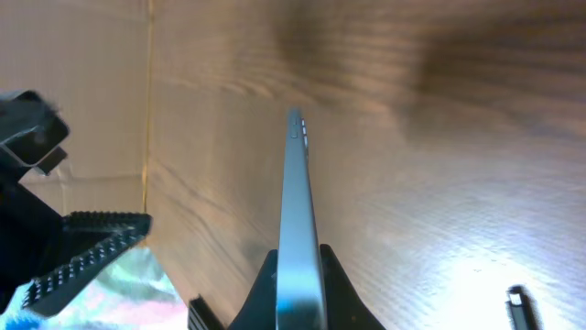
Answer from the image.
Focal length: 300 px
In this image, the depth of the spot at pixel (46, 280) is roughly 17.8 cm.
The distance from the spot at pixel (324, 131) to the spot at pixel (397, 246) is 12.5 cm.
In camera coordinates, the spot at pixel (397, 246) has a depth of 24.0 cm.
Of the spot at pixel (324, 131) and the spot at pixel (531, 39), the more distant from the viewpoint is the spot at pixel (324, 131).
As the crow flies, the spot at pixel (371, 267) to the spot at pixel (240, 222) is 22.0 cm.
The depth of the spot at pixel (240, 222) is 42.7 cm.
